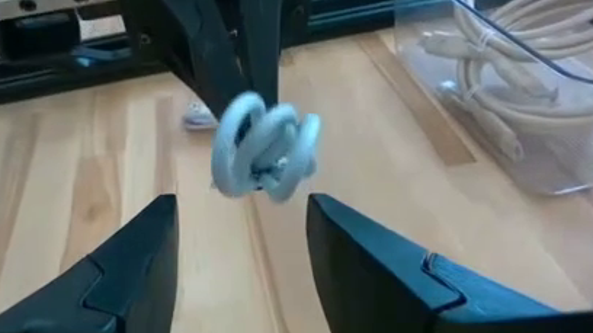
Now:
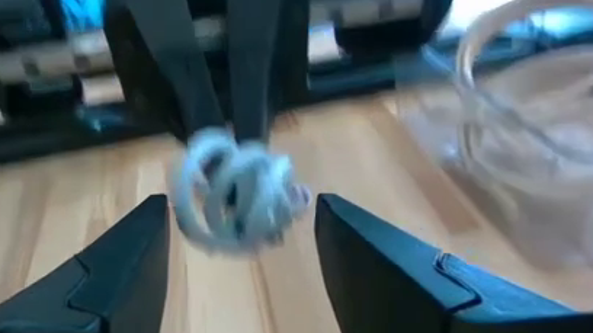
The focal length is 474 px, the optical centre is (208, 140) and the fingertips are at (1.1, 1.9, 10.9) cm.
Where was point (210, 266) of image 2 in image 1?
[205, 200]
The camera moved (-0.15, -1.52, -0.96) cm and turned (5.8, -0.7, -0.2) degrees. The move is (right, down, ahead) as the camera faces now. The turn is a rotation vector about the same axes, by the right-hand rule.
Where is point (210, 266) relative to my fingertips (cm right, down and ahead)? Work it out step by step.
Same point in image 1: (205, 200)
Lens distortion: small, but the parallax is too slight for a reliable depth
Estimated depth ~ 35.5 cm
Right of the camera = (x - centre x) * depth / focal length = (210 - 208) * 35.5 / 474 = 0.1 cm
Down from the camera = (y - centre y) * depth / focal length = (266 - 140) * 35.5 / 474 = 9.4 cm
From the fingertips = (right, down, depth) - fingertips = (0.1, 9.4, 35.5) - (1.1, 1.9, 10.9) = (-1.0, 7.5, 24.6) cm
Would the fingertips close on that exact spot? no
